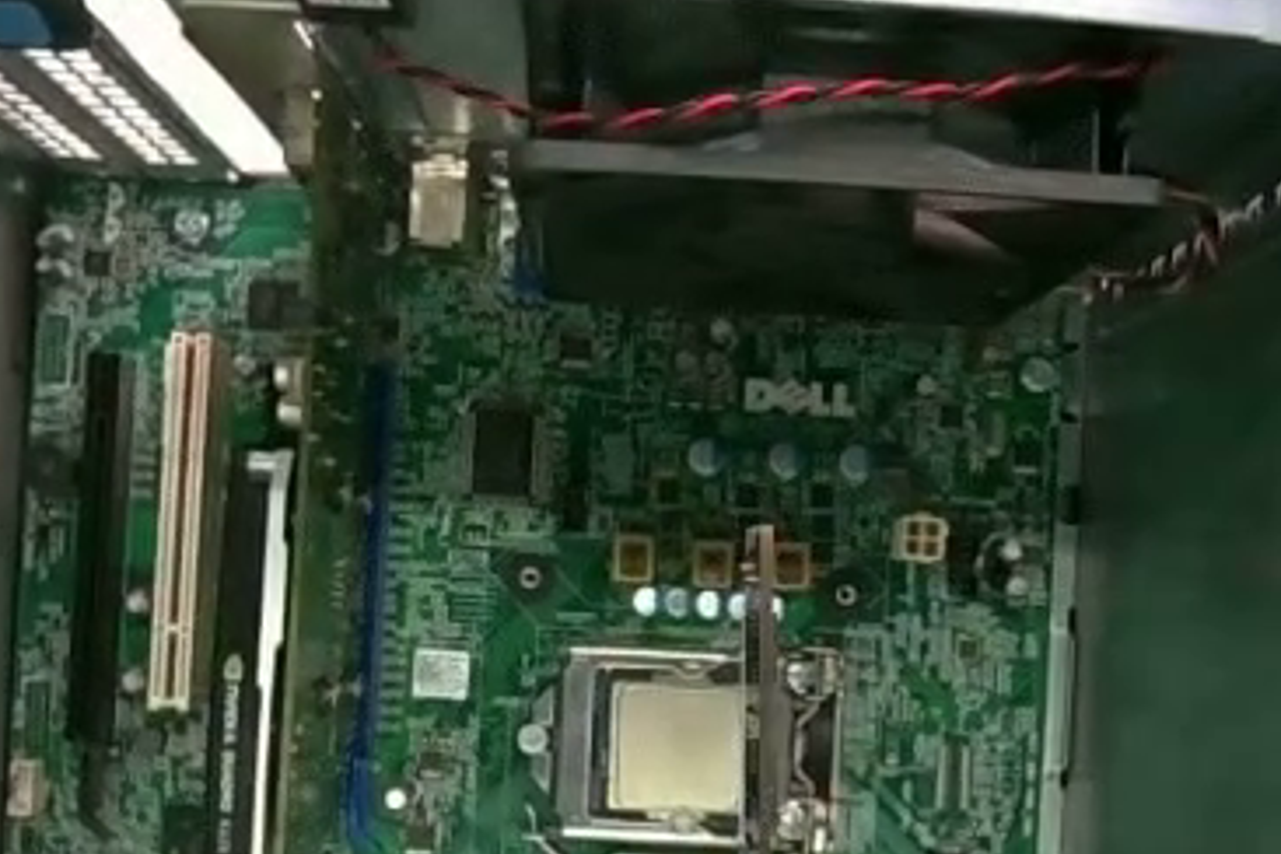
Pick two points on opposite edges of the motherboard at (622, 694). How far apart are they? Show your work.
Real size ≈ 24.3 cm
Edges: (19, 653), (1049, 723)
Size in the image = sqrt((1049 - 19)^2 + (723 - 653)^2) = 1032 px
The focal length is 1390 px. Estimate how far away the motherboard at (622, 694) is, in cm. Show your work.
Distance from the camera = focal length * real size / size in the image = 1390 * 24.3 / 1032 = 32.7 cm
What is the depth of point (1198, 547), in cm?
27.0
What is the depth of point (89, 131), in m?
0.291
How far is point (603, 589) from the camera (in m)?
0.329
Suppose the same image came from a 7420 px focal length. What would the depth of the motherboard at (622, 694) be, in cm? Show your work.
Distance from the camera = focal length * real size / size in the image = 7420 * 24.3 / 1032 = 174.7 cm
